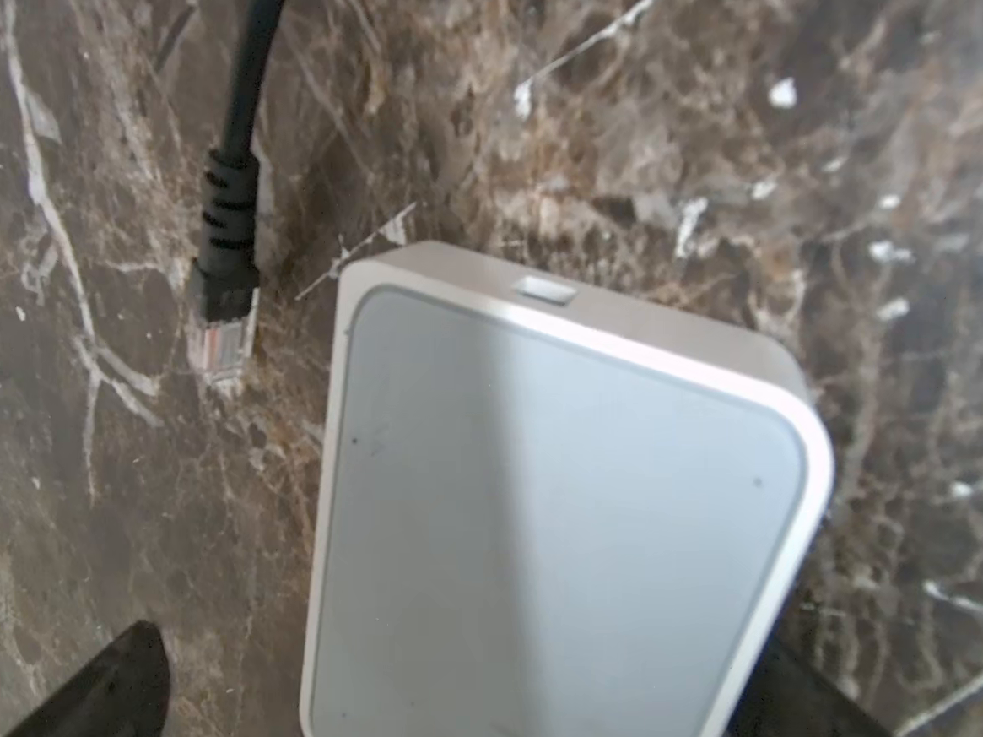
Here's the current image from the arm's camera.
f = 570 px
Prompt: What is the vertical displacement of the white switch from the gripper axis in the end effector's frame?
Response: Measured in the wrist cam image, the white switch's vertical distance from the end effector's aim line is 2.6cm up.

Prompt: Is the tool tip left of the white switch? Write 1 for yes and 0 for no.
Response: 1

